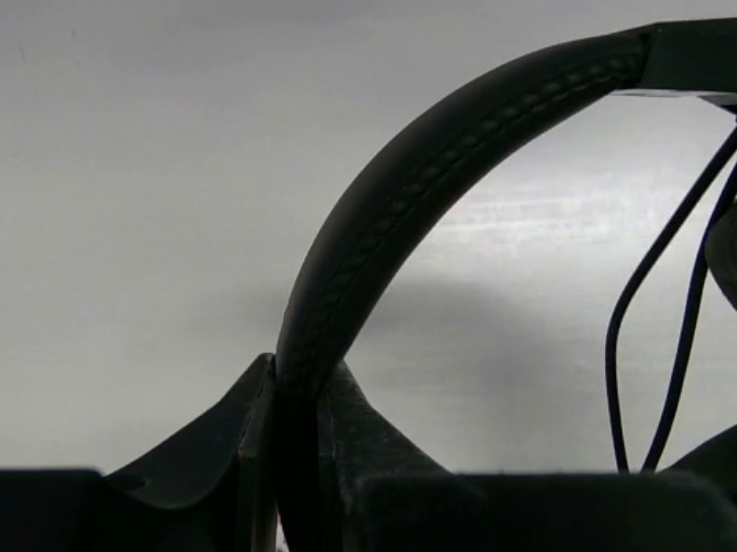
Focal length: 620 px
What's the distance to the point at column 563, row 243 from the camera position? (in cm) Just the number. 31.6
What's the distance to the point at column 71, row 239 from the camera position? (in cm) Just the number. 31.6
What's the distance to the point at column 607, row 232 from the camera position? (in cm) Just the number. 31.7
